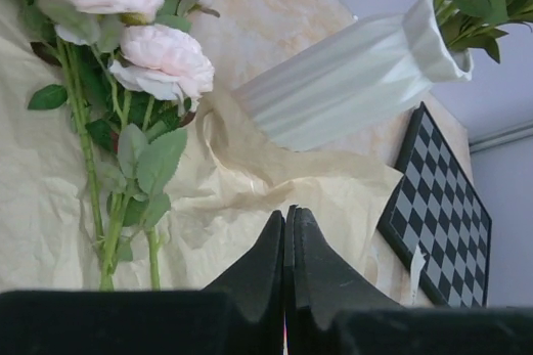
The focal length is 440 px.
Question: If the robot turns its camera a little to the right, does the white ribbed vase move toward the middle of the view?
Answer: Yes.

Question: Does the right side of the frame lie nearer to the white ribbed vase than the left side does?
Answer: Yes.

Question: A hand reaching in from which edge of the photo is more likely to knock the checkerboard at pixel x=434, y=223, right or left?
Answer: Right.

